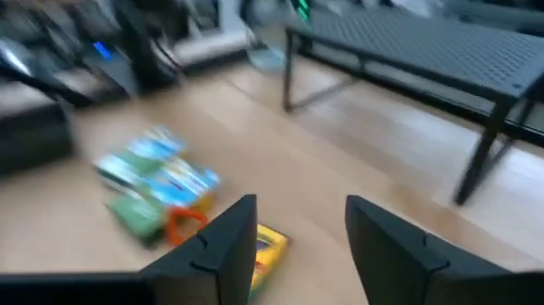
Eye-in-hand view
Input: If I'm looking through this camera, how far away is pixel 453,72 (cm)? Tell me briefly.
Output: The distance between the lens and pixel 453,72 is 33.1 centimetres.
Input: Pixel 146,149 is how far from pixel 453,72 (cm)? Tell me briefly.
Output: Between pixel 453,72 and pixel 146,149, the distance is 39.7 centimetres.
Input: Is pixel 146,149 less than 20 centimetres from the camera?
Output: no
